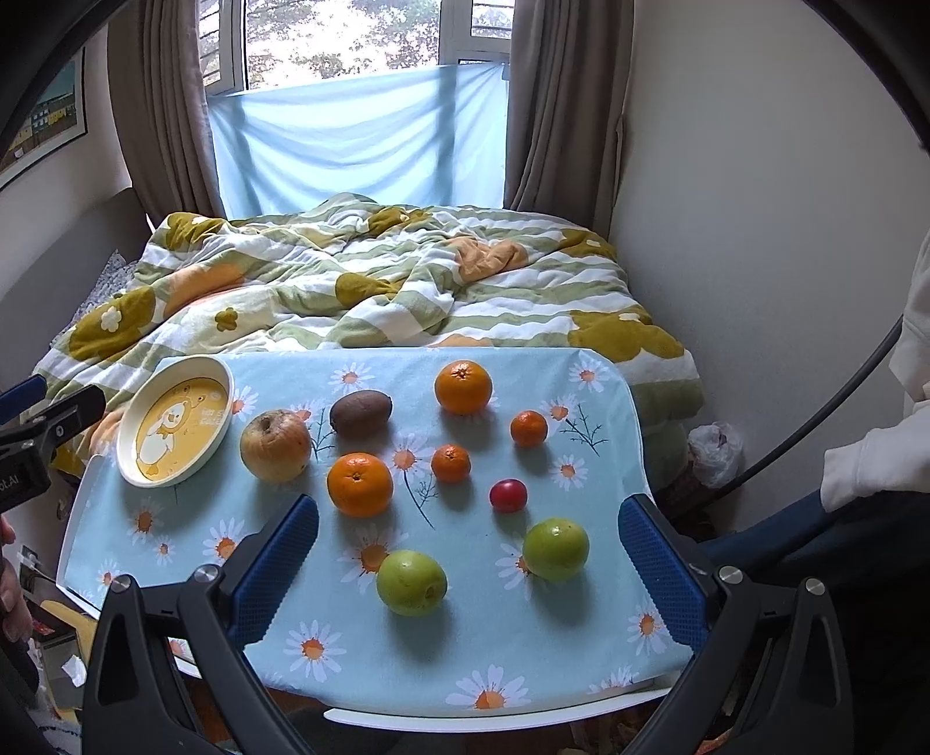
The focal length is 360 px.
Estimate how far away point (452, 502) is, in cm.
32.1
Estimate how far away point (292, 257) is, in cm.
90.0
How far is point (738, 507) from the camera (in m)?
0.629
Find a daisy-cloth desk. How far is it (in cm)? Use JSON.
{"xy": [465, 650], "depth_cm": 23.2}
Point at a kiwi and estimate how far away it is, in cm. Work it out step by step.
Position in the image: (360, 412)
Edge pixels: (329, 418), (391, 412)
Size in pixels = sqrt((391 - 329)**2 + (418 - 412)**2) = 62 px
Real size ~ 6.4 cm
Depth = focal length * real size / size in pixels = 360 * 6.4 / 62 = 37.2 cm
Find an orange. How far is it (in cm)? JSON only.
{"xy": [360, 484], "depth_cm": 28.1}
